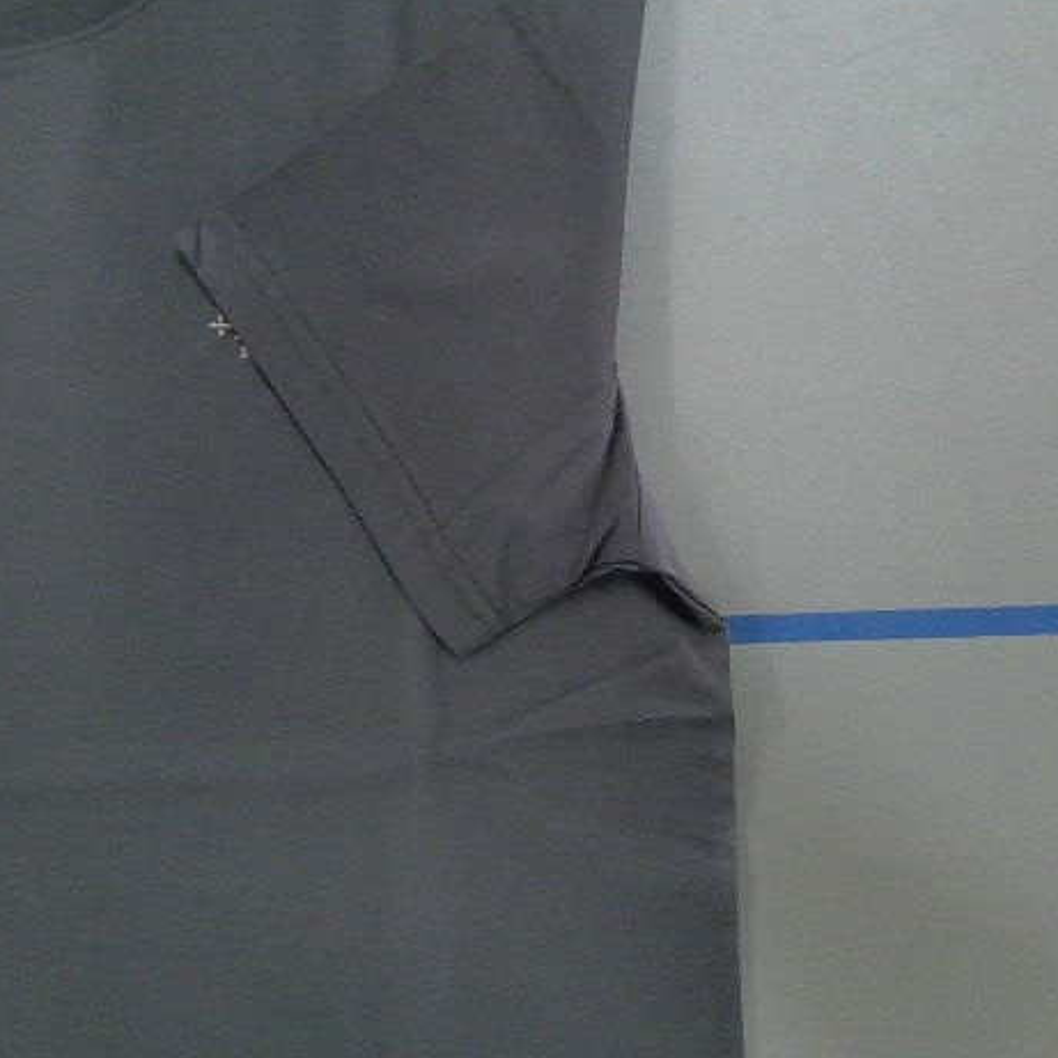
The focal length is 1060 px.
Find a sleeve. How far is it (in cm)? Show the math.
Pixel: (414, 278)
Endpoints: (406, 70), (474, 647)
Apparent size = sqrt((474 - 406)^2 + (647 - 70)^2) = 581 px
Real size ≈ 19.7 cm
Depth = focal length * real size / apparent size = 1060 * 19.7 / 581 = 35.9 cm
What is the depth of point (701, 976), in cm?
36.6
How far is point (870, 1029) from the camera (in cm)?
36.3
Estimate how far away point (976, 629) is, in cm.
35.7
